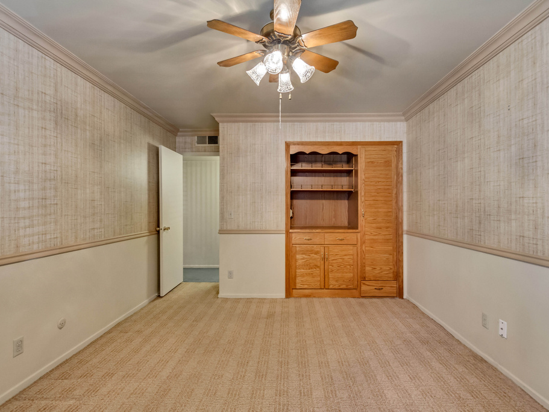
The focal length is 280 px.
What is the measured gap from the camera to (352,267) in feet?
12.4

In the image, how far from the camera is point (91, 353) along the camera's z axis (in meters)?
2.45

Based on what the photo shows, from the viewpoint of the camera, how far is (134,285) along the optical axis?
339 cm

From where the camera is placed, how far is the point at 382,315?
3.16 meters

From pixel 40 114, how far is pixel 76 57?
628 millimetres

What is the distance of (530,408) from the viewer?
1636 millimetres

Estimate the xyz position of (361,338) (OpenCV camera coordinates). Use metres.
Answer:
(0.83, 1.25, 2.60)

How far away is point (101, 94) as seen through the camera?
9.41ft

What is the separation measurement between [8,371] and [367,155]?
3.98 m

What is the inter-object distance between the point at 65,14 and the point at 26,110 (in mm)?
713

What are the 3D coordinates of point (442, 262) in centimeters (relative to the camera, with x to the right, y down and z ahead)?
(175, 58, 283)

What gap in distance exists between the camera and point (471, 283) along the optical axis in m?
2.36

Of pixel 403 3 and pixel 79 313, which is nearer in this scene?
pixel 403 3

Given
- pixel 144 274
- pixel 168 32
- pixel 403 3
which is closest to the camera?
pixel 403 3

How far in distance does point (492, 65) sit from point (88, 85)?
3.47 m

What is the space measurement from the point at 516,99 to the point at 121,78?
337 centimetres

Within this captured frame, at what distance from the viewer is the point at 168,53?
232 cm

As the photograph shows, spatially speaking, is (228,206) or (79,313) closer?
(79,313)

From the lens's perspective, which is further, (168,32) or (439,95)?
(439,95)

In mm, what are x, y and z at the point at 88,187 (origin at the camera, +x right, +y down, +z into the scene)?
(-1710, -172, 2675)

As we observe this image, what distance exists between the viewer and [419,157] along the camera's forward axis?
3.38 meters

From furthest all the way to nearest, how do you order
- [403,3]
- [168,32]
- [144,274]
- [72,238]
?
[144,274]
[72,238]
[168,32]
[403,3]

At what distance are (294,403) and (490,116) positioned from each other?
2544 millimetres
